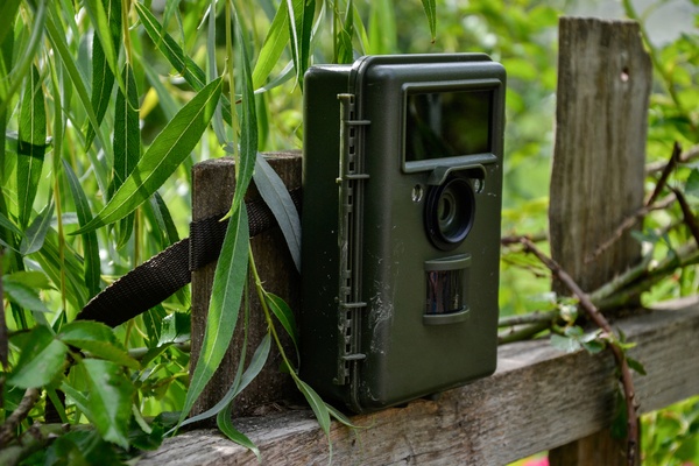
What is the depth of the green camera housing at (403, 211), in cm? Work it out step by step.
Endpoints: (405, 55), (398, 405)
Actual size: about 14.5 cm
Size in pixels = sqrt((405 - 398)^2 + (405 - 55)^2) = 350 px
Focal length: about 1680 px
Depth = focal length * actual size / size in pixels = 1680 * 14.5 / 350 = 69.6 cm
